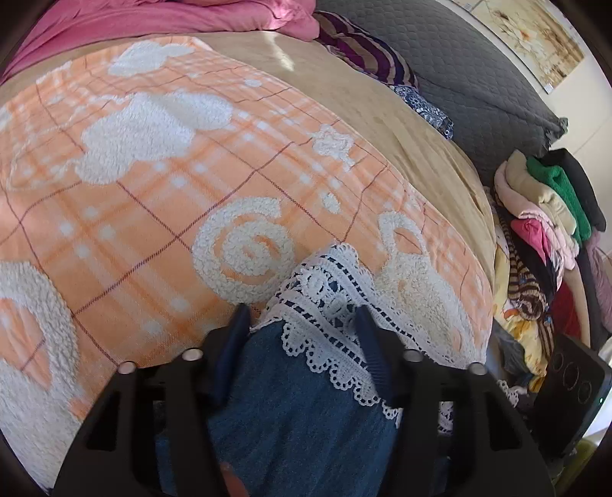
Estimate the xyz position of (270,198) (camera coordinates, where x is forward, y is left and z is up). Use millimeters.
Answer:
(156, 23, 36)

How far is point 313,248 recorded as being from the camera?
154 millimetres

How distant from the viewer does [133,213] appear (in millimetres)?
108

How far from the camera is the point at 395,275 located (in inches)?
6.97

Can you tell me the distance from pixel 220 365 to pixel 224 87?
258 millimetres

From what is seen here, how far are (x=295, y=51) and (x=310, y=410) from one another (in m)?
0.65

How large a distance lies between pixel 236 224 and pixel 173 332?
73 mm

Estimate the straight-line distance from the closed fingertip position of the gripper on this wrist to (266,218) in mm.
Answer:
64

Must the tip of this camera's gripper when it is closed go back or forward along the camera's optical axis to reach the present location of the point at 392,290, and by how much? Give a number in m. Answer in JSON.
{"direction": "forward", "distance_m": 0.037}

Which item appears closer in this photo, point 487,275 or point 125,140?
point 125,140

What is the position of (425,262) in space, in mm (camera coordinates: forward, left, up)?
(209, -119, -10)

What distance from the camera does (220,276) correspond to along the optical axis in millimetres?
119

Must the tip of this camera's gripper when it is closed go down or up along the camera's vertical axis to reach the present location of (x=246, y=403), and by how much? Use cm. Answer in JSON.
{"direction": "down", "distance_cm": 2.6}

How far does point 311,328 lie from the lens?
0.10m

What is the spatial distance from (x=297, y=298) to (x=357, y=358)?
4.6 centimetres

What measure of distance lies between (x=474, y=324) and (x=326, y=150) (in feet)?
0.83

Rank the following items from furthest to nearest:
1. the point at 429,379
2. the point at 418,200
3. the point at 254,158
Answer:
the point at 418,200 > the point at 254,158 > the point at 429,379

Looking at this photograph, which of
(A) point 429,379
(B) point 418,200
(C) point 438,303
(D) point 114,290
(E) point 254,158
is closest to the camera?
(A) point 429,379

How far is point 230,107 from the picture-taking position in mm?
180

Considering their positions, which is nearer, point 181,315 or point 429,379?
point 429,379

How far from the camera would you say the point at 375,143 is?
0.29m

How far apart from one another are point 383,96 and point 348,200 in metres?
0.52

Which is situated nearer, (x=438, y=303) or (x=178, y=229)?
(x=178, y=229)

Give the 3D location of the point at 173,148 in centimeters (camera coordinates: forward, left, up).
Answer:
(13.7, 9.3, 7.3)

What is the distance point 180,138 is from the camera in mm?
143

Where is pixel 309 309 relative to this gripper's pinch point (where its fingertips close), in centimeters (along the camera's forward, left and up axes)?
(-2.6, -0.3, 0.9)

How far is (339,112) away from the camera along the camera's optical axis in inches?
11.59
